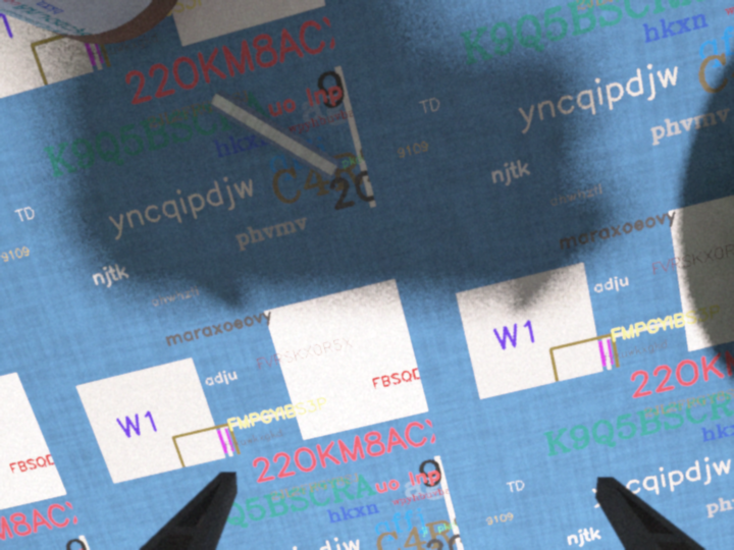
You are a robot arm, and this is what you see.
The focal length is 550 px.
How far must I translate sideways so my jaws align with the driver bit seen at (274, 133)? Roughly is fine. Reply in plain English.
Measured left/right from the fingertips, the driver bit seen at (274, 133) sits 5 cm left.

Robot self-check: advance 3.2 cm in gripper direction; still short of the point at (37, 157)?
yes

The driver bit seen at (274, 133): how far in front of the fingers, along the direction the hand points? Roughly is fine. Reply in plain English.
The along-axis distance from the fingertips to the driver bit seen at (274, 133) works out to 7 cm.

Looking at the image, how far left or right of the fingertips is the point at (248, 370)? Roughly is fine. Reply in plain English.
To line the gripper up with the point at (248, 370), it needs to move 6 cm left.

Along the gripper's pointing direction, how far is the fingertip plane from the point at (248, 370)? Roughly is fine. Reply in plain English.
The axial distance from the jaws to the point at (248, 370) is 8 cm.

Determine the axial distance between the fingertips and the point at (708, 294). Roughly is fine. Reply in plain English.
The approach depth from the fingertips to the point at (708, 294) is about 8 cm.

What two moves in the plane at right angles to the fingers would put the TCP in line with the point at (37, 157)? Roughly is fine. Reply in plain English.
The end effector points straight at the point at (37, 157) after shifting 13 cm left and 8 cm up.

